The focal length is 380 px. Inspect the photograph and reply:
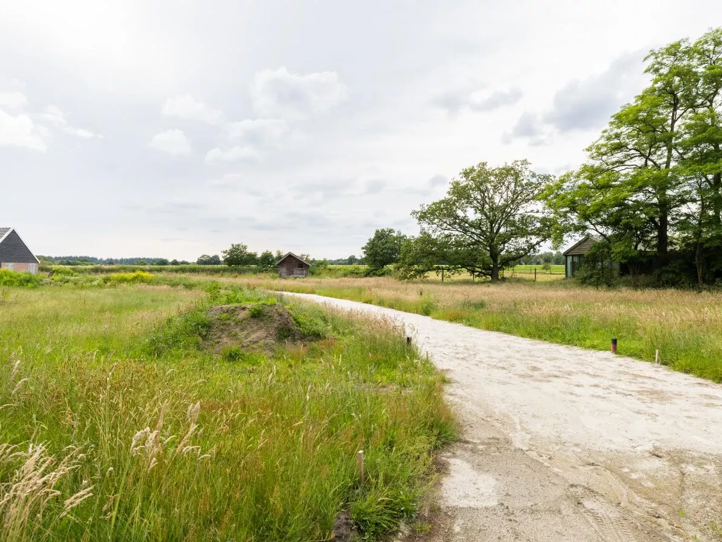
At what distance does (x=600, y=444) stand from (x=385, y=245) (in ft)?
197

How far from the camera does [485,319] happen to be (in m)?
13.8

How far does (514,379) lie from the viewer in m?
6.98

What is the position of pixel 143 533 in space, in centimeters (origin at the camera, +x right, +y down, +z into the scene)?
(-112, 137, 207)

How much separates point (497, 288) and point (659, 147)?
46.4 ft

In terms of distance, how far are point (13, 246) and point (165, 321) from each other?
45.8 m

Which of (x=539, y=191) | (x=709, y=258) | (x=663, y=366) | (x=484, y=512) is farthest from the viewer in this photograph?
(x=539, y=191)

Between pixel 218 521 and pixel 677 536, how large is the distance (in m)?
3.25

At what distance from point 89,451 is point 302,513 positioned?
146 cm

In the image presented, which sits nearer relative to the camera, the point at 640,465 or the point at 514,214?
the point at 640,465

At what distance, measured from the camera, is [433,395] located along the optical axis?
16.6 ft

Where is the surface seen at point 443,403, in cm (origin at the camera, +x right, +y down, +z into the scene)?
(113, 178, 498)

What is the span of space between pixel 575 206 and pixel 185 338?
2721cm

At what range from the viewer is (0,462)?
2.48 m

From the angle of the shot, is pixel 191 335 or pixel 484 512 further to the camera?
pixel 191 335

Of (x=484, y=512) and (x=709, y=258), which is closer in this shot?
(x=484, y=512)

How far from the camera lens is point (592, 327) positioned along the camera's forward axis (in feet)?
36.8

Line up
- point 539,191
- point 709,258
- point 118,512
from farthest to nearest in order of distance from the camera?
point 539,191, point 709,258, point 118,512

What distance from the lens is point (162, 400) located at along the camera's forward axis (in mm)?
3594

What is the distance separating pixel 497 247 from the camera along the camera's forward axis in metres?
36.4

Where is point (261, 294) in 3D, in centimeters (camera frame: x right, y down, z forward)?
(-538, 129, 2133)

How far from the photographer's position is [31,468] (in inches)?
71.1

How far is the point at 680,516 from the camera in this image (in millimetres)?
2821
